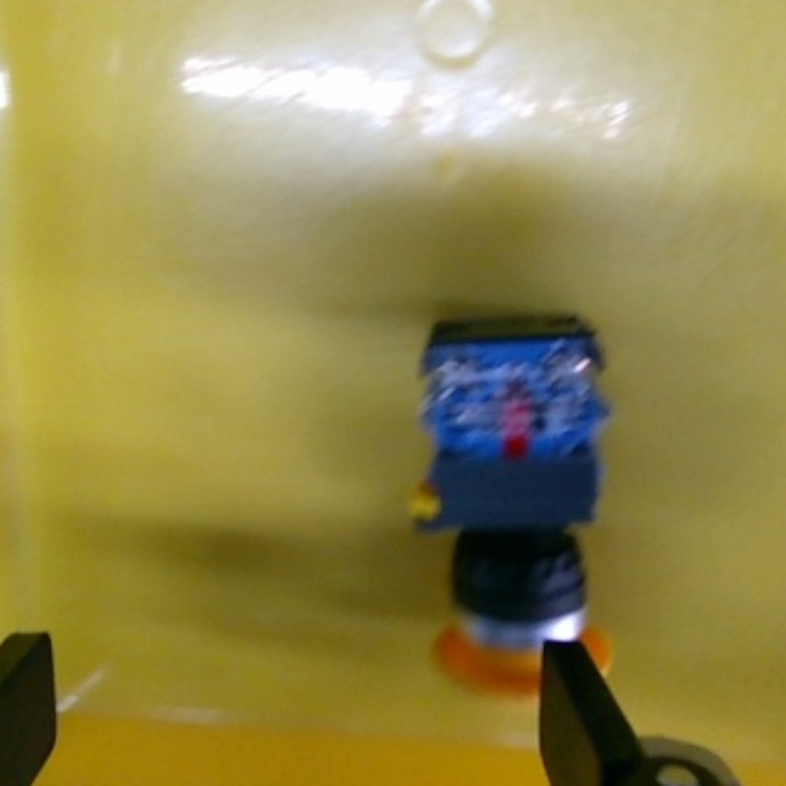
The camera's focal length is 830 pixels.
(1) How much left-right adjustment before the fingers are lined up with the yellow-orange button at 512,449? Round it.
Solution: 4cm right
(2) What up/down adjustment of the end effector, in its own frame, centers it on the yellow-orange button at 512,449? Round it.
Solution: 4cm up
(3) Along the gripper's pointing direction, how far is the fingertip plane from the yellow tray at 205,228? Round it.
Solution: ~3cm
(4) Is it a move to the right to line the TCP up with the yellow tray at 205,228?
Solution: no
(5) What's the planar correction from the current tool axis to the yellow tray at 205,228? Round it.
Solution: 2cm left, then 9cm up
